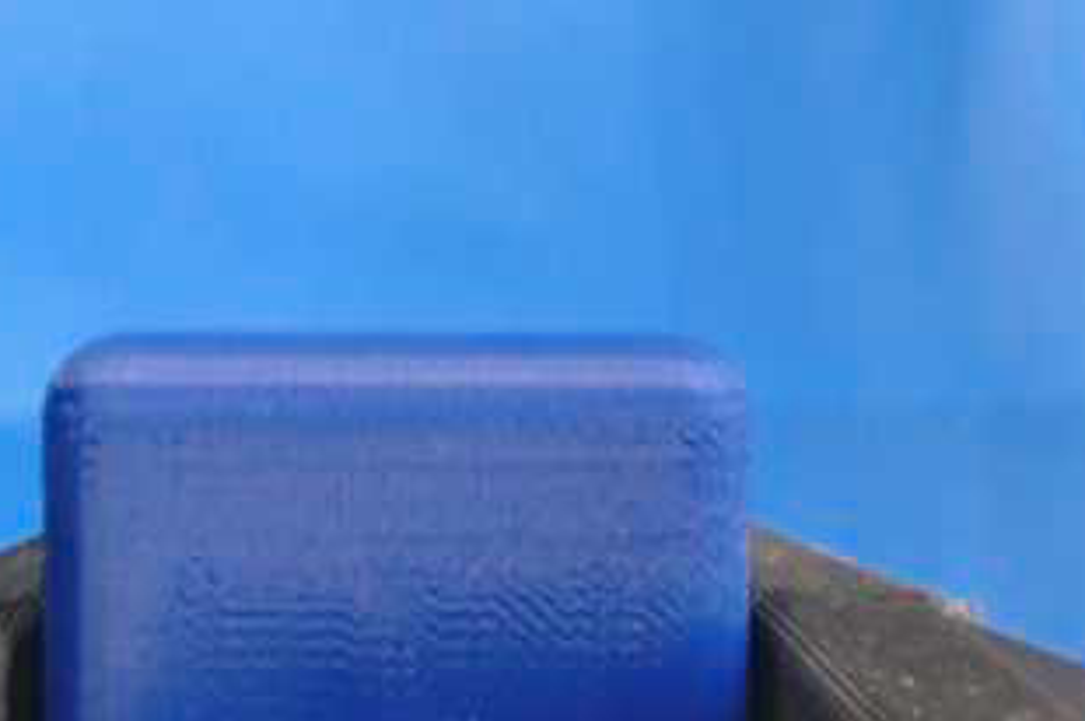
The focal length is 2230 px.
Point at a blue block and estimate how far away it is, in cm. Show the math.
Location: (400, 663)
Opposite edges: (50, 666), (747, 666)
Span in the image = 747 − 50 = 697 px
Real span ≈ 4.2 cm
Distance = focal length × real span ÷ span in the image = 2230 × 4.2 ÷ 697 = 13.4 cm
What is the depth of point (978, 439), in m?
0.391
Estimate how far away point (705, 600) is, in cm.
13.4
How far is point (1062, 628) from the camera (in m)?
0.383
